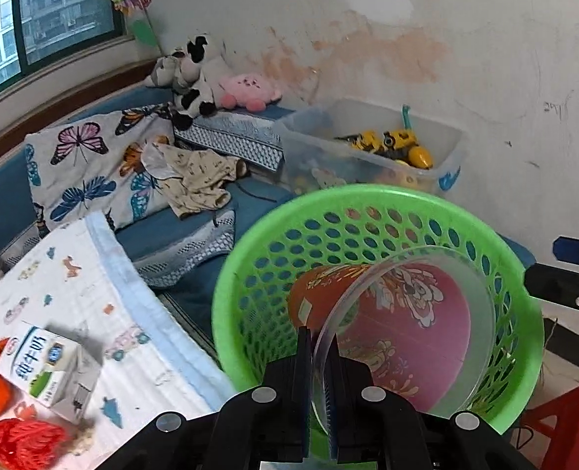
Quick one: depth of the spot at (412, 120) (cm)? 76.1 cm.
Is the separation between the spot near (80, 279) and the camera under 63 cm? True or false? True.
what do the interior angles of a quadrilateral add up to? They add up to 360 degrees.
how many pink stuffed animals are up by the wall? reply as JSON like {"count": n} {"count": 1}
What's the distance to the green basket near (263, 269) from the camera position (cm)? 28.3 cm.
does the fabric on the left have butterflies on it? Yes, it has a butterfly print.
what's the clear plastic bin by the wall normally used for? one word Storage
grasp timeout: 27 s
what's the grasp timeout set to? 27 seconds
